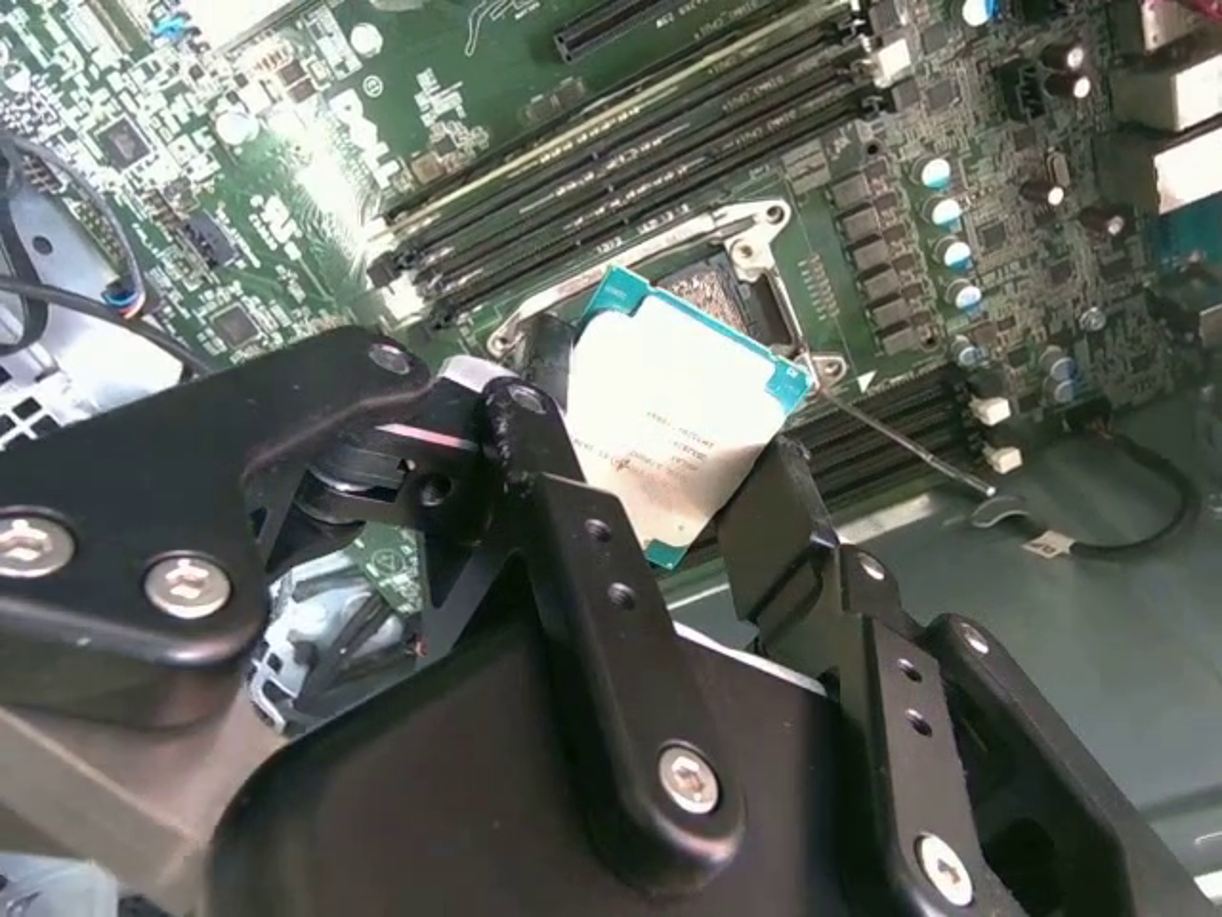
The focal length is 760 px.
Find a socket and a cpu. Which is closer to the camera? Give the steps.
Socket: pixel (718, 289), depth ≈ 23.7 cm
Cpu: pixel (688, 430), depth ≈ 14.5 cm
Comparison: 14.5 < 23.7
Closer to the camera: cpu
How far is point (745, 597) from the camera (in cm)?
13.5
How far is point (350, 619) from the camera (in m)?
0.322
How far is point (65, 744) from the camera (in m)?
0.054
